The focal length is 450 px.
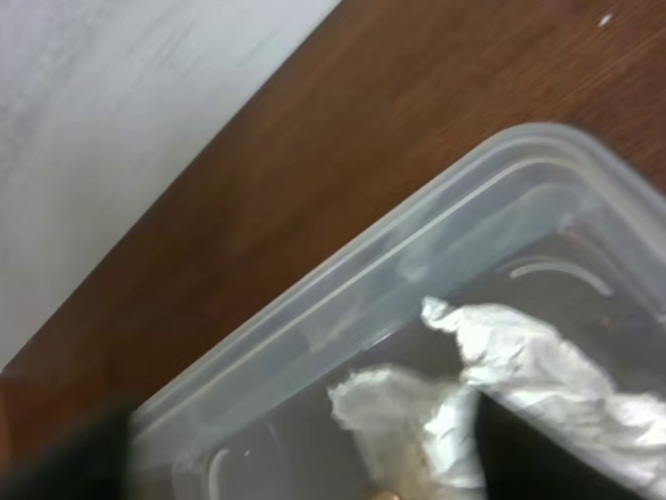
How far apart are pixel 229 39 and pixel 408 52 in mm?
116

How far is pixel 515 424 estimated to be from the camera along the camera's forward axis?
8.4 cm

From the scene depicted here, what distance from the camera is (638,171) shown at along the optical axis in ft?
0.634

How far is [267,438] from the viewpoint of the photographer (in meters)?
0.283

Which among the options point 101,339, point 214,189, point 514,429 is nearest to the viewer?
point 514,429

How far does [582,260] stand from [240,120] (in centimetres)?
23.8

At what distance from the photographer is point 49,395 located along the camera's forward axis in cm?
45.7

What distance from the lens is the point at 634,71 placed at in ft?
0.645

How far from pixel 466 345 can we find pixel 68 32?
259 millimetres

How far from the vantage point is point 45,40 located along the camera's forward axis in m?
0.234

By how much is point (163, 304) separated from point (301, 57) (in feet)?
0.714

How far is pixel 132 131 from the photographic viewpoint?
1.026ft

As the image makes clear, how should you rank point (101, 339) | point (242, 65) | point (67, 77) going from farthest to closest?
point (101, 339)
point (242, 65)
point (67, 77)

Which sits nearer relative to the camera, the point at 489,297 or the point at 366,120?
the point at 489,297

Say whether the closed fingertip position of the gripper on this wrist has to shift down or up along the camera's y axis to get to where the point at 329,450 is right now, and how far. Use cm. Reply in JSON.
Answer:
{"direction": "down", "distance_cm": 8.0}

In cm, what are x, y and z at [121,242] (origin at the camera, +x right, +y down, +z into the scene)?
(-19.6, -0.7, 40.4)

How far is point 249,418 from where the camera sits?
29.2 centimetres

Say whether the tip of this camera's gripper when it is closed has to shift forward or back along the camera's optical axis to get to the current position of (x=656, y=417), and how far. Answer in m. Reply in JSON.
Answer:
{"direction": "forward", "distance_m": 0.068}

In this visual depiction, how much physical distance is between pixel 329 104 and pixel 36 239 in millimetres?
273

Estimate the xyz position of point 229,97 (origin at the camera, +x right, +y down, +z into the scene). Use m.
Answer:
(-0.075, -0.110, 0.322)

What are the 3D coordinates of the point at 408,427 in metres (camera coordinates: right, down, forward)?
(0.033, 0.079, 0.203)

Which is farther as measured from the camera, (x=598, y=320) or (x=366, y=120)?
(x=366, y=120)

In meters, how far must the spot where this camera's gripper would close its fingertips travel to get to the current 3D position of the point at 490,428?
0.040

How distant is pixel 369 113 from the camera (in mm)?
265

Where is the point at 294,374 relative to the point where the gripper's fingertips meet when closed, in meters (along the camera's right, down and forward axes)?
(-0.017, 0.041, 0.177)

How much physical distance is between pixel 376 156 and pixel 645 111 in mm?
124

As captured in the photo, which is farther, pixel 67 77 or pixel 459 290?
pixel 67 77
